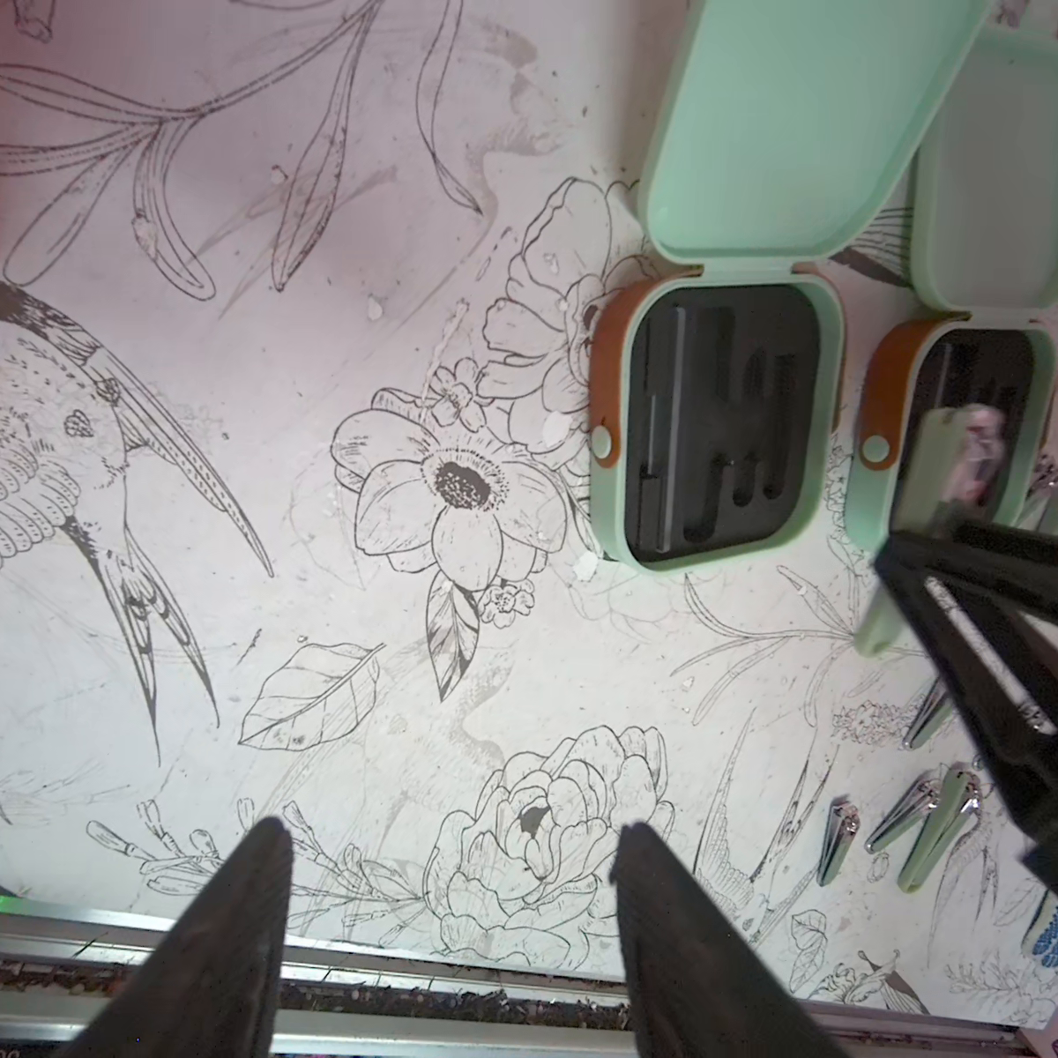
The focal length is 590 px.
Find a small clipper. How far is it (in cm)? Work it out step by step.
Location: (842, 813)
Opposite edges: (830, 881), (848, 800)
Size in the image = sqrt((848 - 830)**2 + (881 - 800)**2) = 83 px
True size ~ 5.1 cm
Distance from the camera = focal length * true size / size in the image = 590 * 5.1 / 83 = 36.3 cm
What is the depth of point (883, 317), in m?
0.273
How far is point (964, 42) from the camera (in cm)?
19.3
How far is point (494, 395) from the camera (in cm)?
21.7
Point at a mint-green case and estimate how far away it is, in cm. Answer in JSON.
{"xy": [807, 90], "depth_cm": 18.9}
